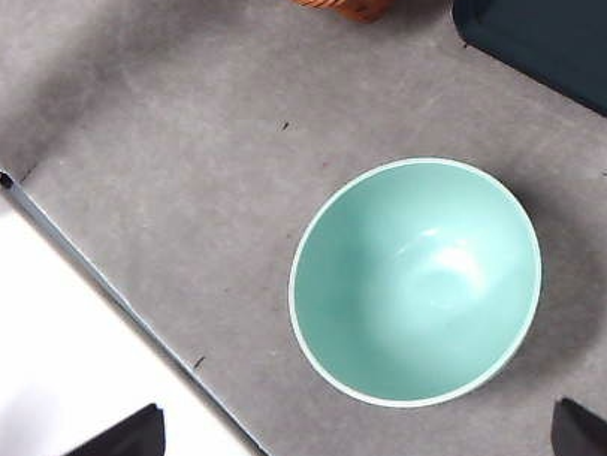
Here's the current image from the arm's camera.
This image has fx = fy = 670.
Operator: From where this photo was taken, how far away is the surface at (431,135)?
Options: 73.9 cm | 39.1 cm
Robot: 39.1 cm
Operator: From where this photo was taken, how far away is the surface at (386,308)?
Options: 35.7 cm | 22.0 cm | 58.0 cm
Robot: 35.7 cm
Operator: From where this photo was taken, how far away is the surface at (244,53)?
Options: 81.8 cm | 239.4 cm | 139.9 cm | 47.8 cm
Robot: 47.8 cm
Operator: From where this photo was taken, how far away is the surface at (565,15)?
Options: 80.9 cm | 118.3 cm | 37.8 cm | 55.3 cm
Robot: 37.8 cm
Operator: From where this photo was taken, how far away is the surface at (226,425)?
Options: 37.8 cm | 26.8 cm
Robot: 37.8 cm
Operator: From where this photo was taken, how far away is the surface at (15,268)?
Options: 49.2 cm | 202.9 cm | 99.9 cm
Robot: 49.2 cm
